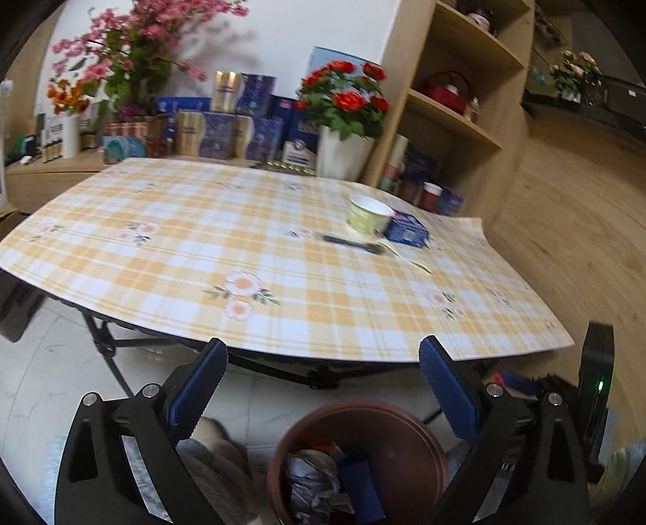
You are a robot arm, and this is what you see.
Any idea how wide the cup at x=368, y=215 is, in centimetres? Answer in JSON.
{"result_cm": 7}
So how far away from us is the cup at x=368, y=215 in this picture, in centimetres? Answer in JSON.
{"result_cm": 41}
